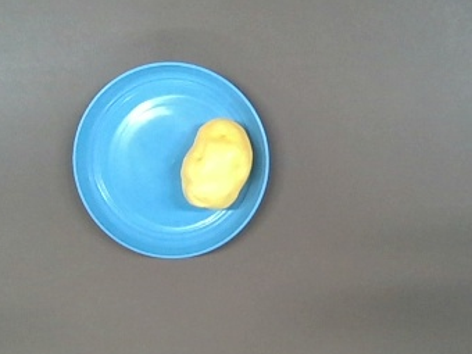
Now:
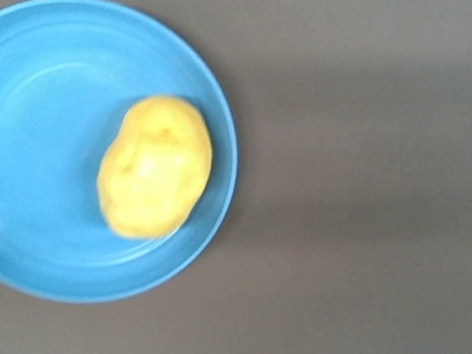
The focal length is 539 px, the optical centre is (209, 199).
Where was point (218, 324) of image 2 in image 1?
[263, 282]
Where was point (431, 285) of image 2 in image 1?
[419, 253]
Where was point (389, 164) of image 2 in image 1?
[376, 162]
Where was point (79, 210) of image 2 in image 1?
[169, 197]
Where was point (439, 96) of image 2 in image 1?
[405, 115]
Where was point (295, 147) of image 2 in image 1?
[309, 153]
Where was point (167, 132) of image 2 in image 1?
[223, 136]
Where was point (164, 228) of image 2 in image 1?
[222, 200]
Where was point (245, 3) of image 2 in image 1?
[270, 63]
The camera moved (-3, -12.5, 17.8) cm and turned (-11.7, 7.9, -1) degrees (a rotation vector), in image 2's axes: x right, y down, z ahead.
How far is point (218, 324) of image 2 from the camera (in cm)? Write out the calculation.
In image 1: (263, 282)
Lens distortion: small
With the camera's turn undone = (263, 282) rotated by (11.7, -7.9, 1) degrees = (188, 171)
Parallax in y = 171 - 324 = -153 px
Pixels from centre = 171 - 199 = -28 px
Depth = (focal length * move down - pixels from centre * move ahead) / parallax = (539 * (-12.5) - (-28) * 17.8) / (-153) = (-6737.5 - (-498.4)) / (-153) = -6239.1 / (-153) = 40.8 cm
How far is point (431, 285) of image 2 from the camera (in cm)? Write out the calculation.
In image 1: (419, 253)
Lens distortion: small
With the camera's turn undone = (419, 253) rotated by (11.7, -7.9, 1) degrees = (337, 145)
Parallax in y = 145 - 285 = -140 px
Pixels from centre = 145 - 199 = -54 px
Depth = (focal length * move down - pixels from centre * move ahead) / parallax = (539 * (-12.5) - (-54) * 17.8) / (-140) = (-6737.5 - (-961.2)) / (-140) = -5776.3 / (-140) = 41.3 cm
